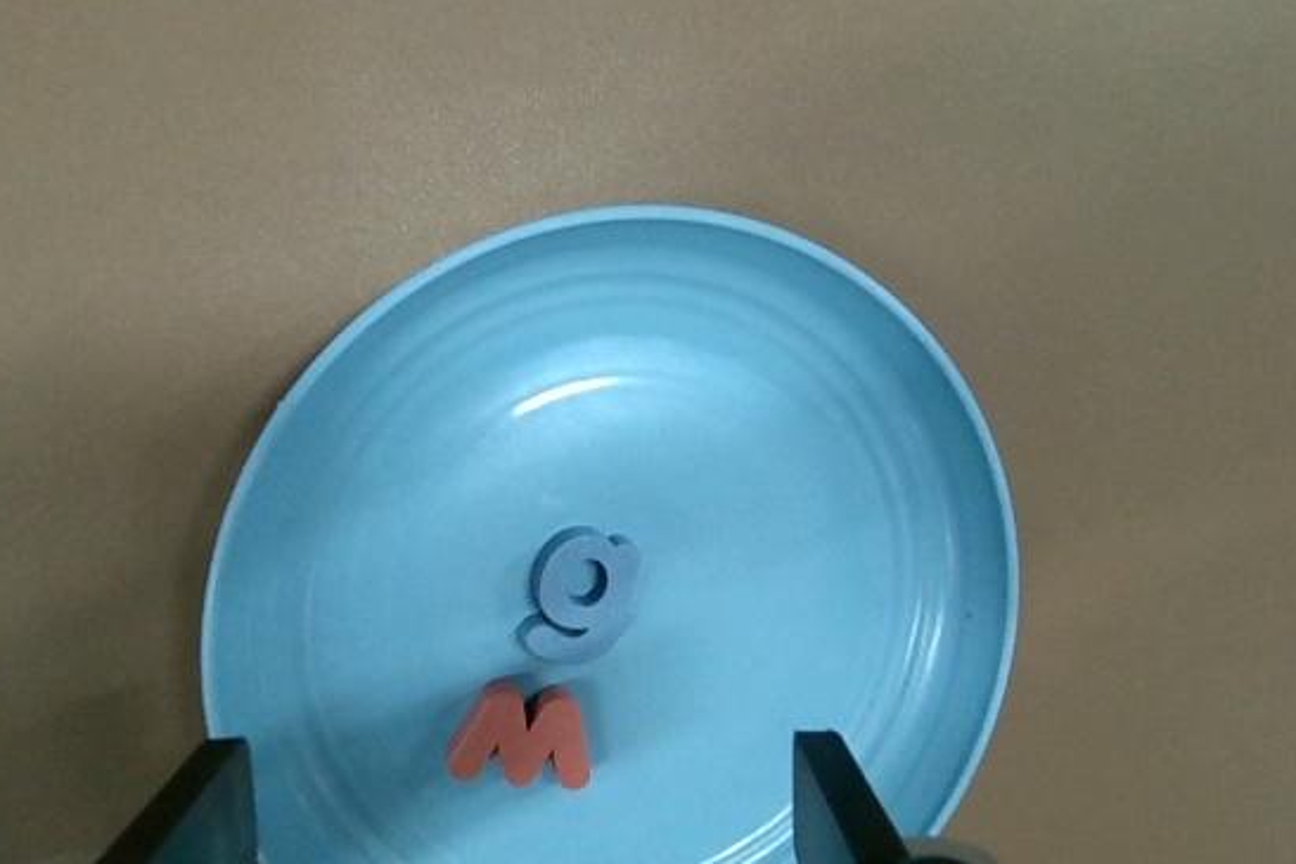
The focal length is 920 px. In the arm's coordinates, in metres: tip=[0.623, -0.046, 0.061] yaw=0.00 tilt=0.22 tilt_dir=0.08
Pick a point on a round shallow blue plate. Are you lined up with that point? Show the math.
Round shallow blue plate: pixel (688, 384)
Going straight down, the gripper lands at: (482, 632)
Error right in the picture ~ 0.053 m
Error up in the picture ~ 0.060 m
Picture right, in the arm's axes = (cos(yaw), sin(yaw)) = (cos(0.00), sin(0.00)) = (1.000, 0.000)
Picture up, in the arm's axes = (-sin(yaw), cos(yaw)) = (0.000, 1.000)
Move = error right * picture right + error up * picture up = 0.053 * (1.000, 0.000) + 0.060 * (0.000, 1.000) = (0.053, 0.060) m
Target = tip + move = (0.623, -0.046) + (0.053, 0.060) = (0.676, 0.014) m
Distance to move = sqrt(0.053**2 + 0.060**2) = 0.080 m
Lined up (within 0.02 m)? 0.080 >= 0.02, so no
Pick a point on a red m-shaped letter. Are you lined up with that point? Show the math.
Red m-shaped letter: pixel (546, 730)
Going straight down, the gripper lands at: (482, 632)
Error right in the picture ~ 0.014 m
Error up in the picture ~ -0.024 m
Picture right, in the arm's axes = (cos(yaw), sin(yaw)) = (cos(0.00), sin(0.00)) = (1.000, 0.000)
Picture up, in the arm's axes = (-sin(yaw), cos(yaw)) = (0.000, 1.000)
Move = error right * picture right + error up * picture up = 0.014 * (1.000, 0.000) + (-0.024) * (0.000, 1.000) = (0.014, -0.024) m
Target = tip + move = (0.623, -0.046) + (0.014, -0.024) = (0.637, -0.070) m
Distance to move = sqrt(0.014**2 + (-0.024)**2) = 0.028 m
Lined up (within 0.02 m)? 0.028 >= 0.02, so no
